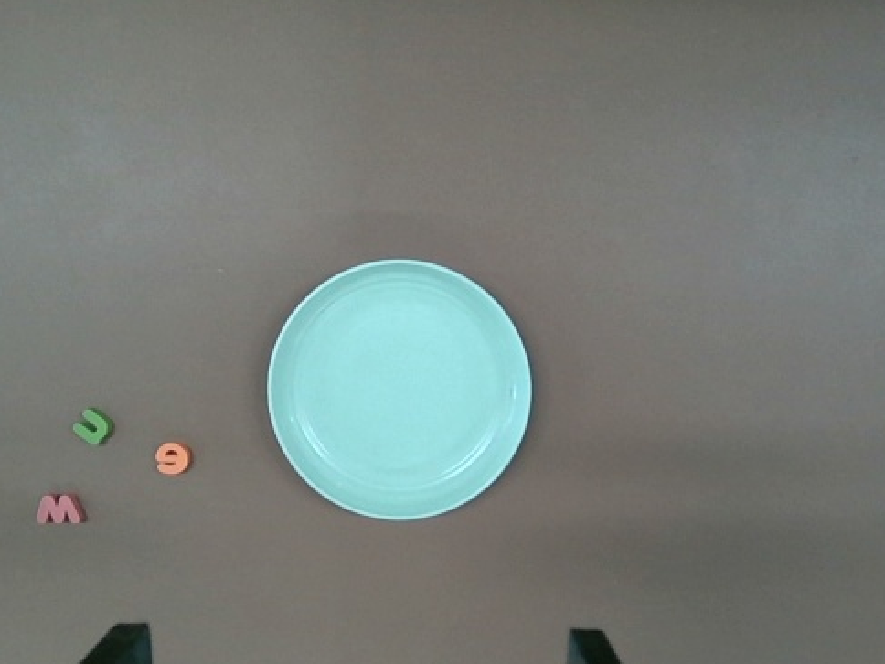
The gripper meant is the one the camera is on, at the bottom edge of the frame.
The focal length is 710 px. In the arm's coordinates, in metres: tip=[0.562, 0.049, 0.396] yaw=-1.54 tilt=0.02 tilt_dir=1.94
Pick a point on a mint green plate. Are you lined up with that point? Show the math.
Mint green plate: pixel (401, 388)
Where the gripper would land: (402, 401)
Gap right in the image ≈ -0.001 m
Gap up in the image ≈ 0.011 m
Image right, in the arm's axes = (cos(yaw), sin(yaw)) = (cos(-1.54), sin(-1.54)) = (0.031, -1.000)
Image up, in the arm's axes = (-sin(yaw), cos(yaw)) = (1.000, 0.031)
Move = gap right × image right + gap up × image up = -0.001 × (0.031, -1.000) + 0.011 × (1.000, 0.031) = (0.011, 0.001) m
New position = tip + move = (0.562, 0.049) + (0.011, 0.001) = (0.573, 0.050) m
Length of the move = √(0.011² + 0.001²) = 0.011 m
Lined up (within 0.02 m)? 0.011 < 0.02, so yes
